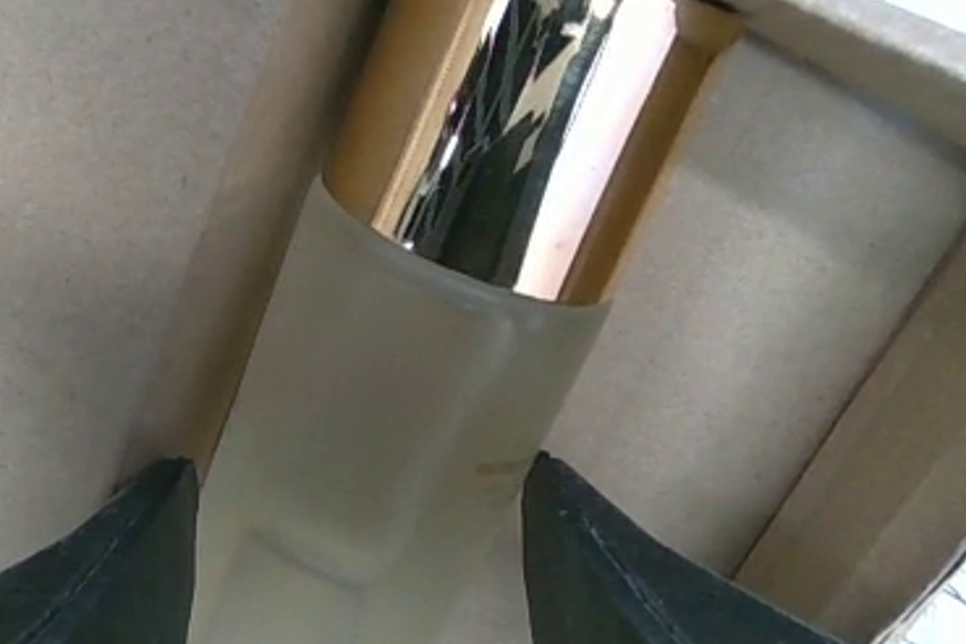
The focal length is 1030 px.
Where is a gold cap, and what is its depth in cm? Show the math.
Pixel: (532, 77)
Endpoints: (372, 48), (661, 171)
Span in pixels = √((661 − 372)² + (171 − 48)²) = 314 px
True span ≈ 3.7 cm
Distance from the camera = focal length × true span / span in pixels = 1030 × 3.7 / 314 = 12.1 cm
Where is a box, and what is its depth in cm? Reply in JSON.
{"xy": [95, 64], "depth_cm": 10.4}
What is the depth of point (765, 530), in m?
0.168
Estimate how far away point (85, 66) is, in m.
0.104
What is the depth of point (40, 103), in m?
0.105
